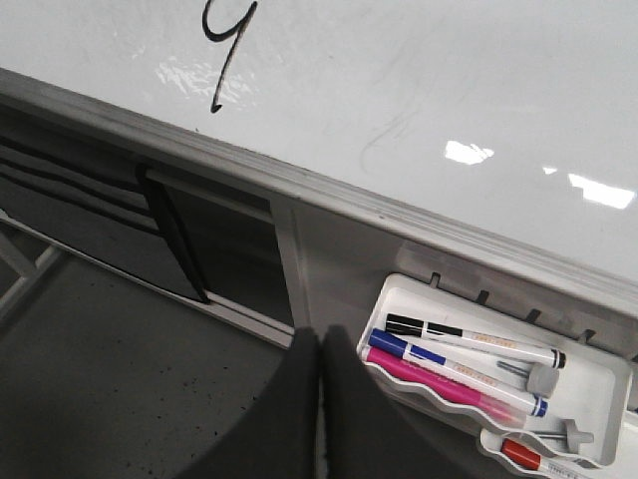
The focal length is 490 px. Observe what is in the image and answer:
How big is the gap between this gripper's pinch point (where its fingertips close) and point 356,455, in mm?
51

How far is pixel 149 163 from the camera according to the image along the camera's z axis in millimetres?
472

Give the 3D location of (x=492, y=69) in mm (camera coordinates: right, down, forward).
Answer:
(90, -84, 259)

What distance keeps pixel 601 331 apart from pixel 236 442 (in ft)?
1.233

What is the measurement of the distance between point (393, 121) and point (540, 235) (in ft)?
0.340

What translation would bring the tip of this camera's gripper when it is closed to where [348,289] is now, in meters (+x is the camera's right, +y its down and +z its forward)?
(0.025, 0.030, 0.375)

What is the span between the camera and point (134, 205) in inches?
21.09

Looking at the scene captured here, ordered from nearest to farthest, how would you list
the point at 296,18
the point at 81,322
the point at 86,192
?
1. the point at 296,18
2. the point at 86,192
3. the point at 81,322

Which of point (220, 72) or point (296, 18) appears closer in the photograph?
point (296, 18)

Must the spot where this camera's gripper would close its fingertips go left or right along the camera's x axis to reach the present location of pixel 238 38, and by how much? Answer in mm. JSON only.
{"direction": "left", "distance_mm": 54}

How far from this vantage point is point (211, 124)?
0.329m

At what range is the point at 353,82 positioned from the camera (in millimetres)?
289

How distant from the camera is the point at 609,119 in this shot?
0.244 m

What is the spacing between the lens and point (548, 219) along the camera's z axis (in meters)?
0.265

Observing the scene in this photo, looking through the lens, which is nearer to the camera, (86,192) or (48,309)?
(86,192)

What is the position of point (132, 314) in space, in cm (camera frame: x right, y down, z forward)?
(-46.2, 20.8, 118.9)

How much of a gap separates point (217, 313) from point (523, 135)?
1.848ft

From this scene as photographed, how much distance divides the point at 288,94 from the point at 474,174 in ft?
0.402

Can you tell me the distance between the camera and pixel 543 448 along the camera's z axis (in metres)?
0.360

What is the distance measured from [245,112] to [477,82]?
144 millimetres

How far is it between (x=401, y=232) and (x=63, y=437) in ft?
3.434

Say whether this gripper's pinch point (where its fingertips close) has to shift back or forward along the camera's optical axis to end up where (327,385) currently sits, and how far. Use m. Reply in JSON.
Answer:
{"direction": "back", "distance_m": 0.021}

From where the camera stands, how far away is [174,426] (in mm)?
1035

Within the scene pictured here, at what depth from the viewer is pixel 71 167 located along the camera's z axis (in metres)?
0.529

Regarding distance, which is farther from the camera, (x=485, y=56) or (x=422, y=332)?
(x=422, y=332)

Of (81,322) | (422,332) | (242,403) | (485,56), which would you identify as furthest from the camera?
(81,322)

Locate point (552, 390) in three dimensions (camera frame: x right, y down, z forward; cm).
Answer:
(17.6, 12.3, 37.6)
